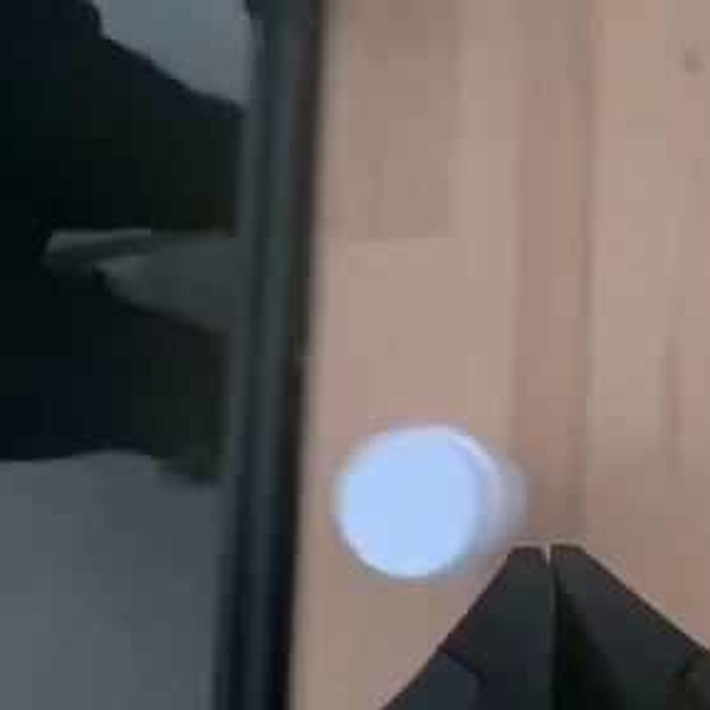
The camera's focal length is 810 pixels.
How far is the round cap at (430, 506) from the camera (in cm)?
18.8
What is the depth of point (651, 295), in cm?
24.7
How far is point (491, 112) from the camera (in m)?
0.263
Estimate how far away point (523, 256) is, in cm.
25.8
